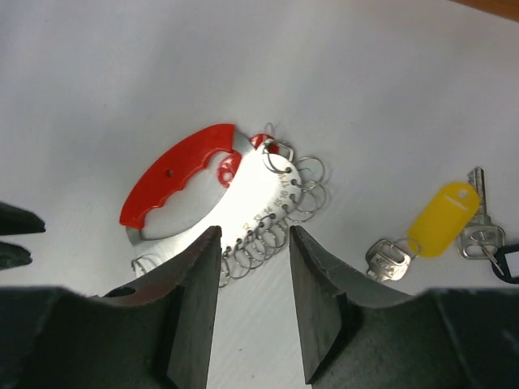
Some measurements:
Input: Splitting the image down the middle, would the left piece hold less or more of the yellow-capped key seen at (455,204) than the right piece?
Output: less
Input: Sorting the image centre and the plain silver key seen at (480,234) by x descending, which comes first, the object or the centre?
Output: the object
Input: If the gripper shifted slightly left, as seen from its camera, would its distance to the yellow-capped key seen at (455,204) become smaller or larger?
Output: larger
